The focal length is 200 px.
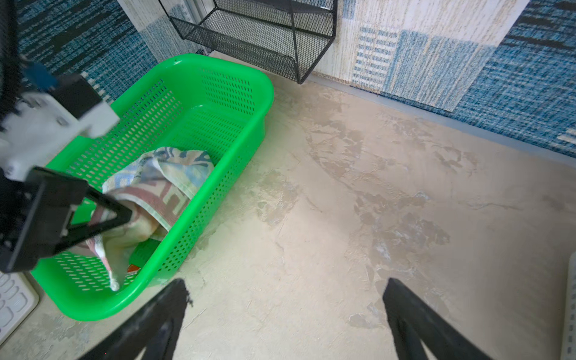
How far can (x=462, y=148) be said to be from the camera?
337mm

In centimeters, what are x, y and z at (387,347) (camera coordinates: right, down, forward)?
(11.5, 18.1, 24.1)

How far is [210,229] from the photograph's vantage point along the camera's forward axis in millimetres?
333

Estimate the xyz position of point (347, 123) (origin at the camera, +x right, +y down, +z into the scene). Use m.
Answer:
(0.114, -0.102, 0.391)

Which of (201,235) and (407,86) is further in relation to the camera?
(407,86)

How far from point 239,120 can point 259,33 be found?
199 millimetres

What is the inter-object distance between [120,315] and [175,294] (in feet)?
1.029

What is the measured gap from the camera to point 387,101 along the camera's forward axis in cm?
41.3

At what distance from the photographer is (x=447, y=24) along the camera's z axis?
30.0 cm

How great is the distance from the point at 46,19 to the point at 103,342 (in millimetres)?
569

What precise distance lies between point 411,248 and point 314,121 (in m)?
0.257

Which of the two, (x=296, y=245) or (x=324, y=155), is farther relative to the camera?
(x=324, y=155)

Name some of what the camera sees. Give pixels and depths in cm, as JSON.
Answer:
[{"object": "green basket", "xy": [218, 69], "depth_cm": 37.2}]

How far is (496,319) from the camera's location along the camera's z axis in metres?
0.239

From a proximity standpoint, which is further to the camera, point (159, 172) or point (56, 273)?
point (159, 172)

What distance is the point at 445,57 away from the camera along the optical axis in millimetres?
330

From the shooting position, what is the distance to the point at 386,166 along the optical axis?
34.1 cm

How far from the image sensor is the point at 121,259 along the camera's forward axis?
26.0cm
